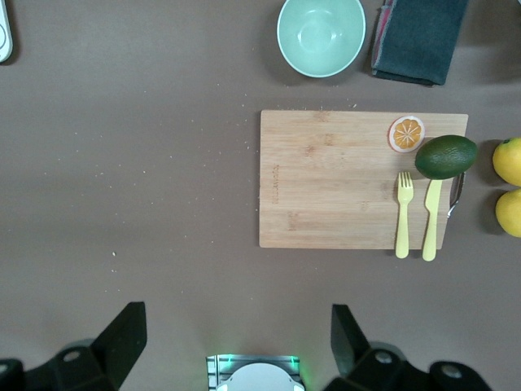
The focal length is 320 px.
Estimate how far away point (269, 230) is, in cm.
55.4
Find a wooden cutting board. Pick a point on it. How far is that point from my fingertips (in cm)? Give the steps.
Where the fingertips would meet: at (241, 311), depth ≈ 16.4 cm
Wooden cutting board: at (342, 180), depth ≈ 52.4 cm
Forward = object depth - fingertip depth = 52.4 - 16.4 = 36.0 cm
Right of the fingertips ≈ 14.3 cm
Down from the fingertips ≈ -8.7 cm
Distance = √(forward² + right² + down²) = √(36.0² + 14.3² + (-8.7)²) = 39.7 cm
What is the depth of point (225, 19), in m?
0.47
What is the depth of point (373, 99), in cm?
49.9
